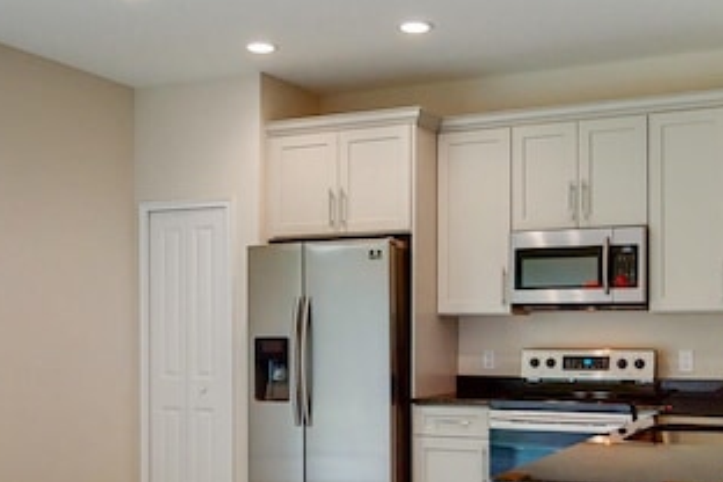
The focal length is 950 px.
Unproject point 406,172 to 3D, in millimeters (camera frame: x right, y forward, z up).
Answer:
(252, 5247, 370)

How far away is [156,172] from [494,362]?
236cm

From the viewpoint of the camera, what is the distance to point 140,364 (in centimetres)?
586

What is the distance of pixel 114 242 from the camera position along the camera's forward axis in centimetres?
579

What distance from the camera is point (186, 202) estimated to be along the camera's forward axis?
19.0 ft

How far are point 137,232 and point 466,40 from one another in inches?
93.3

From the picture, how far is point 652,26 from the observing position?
185 inches

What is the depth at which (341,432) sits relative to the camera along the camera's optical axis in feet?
16.6

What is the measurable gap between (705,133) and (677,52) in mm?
603

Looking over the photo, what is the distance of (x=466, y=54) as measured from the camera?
206 inches

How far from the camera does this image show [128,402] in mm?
5786

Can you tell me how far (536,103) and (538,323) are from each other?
128cm

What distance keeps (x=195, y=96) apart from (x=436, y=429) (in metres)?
2.47

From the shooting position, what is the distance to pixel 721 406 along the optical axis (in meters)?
4.70

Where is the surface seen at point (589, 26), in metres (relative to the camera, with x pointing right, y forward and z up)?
(1.12, 4.70, 1.05)

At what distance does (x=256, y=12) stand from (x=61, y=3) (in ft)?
2.85

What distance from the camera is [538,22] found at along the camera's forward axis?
4642mm

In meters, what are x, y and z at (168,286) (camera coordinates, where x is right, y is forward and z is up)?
(-1.18, 5.85, -0.28)
